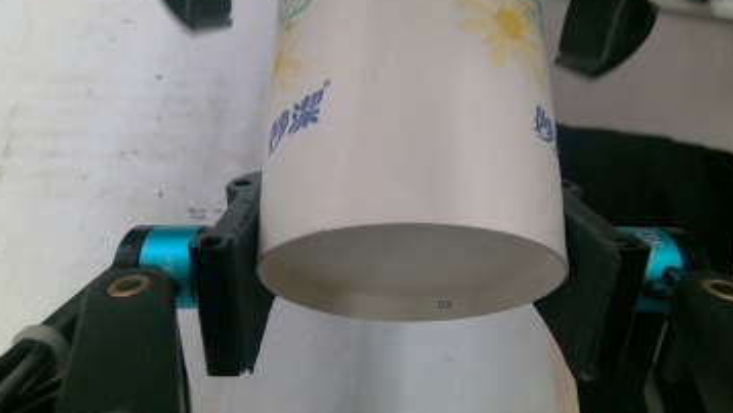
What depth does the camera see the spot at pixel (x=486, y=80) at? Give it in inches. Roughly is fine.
3 inches

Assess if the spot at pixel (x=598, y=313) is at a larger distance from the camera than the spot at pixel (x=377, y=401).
no

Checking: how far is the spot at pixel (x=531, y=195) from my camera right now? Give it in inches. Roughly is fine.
3 inches

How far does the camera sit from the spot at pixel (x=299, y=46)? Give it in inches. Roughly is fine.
3 inches

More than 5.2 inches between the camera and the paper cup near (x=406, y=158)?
no

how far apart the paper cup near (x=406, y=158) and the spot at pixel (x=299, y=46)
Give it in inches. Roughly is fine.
1 inch

